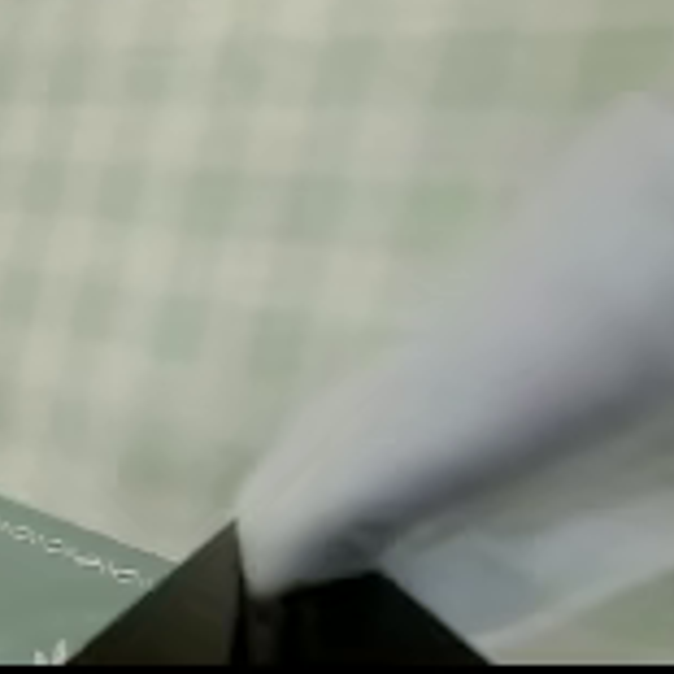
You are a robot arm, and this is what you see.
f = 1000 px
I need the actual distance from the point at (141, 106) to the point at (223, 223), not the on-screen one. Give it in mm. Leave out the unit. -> 111
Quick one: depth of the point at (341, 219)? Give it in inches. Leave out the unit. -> 21.9
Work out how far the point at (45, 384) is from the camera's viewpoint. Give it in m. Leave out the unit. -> 0.672
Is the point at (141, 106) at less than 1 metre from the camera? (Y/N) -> Y
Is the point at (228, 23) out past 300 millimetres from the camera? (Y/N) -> Y
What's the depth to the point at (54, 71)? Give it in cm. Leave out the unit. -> 70.1
